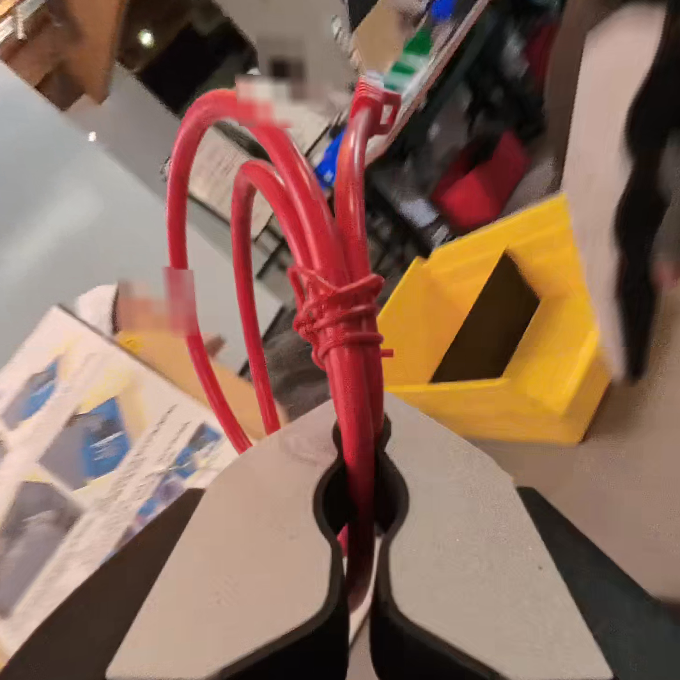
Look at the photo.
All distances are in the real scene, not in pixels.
spatial distance the point at (330, 369) to the point at (635, 289): 0.078 m
depth at the point at (635, 289): 0.125 m
camera depth of the point at (194, 178): 1.683 m
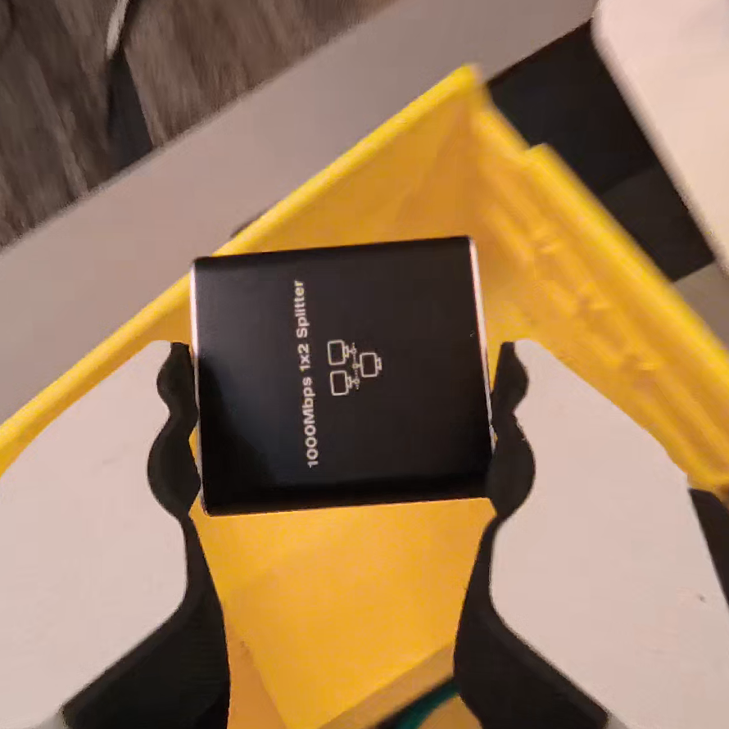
spatial distance the switch at (340, 375) to the yellow bin at (662, 341): 0.101 m
depth at the switch at (340, 375): 0.127 m
camera depth of the point at (50, 367): 0.338 m
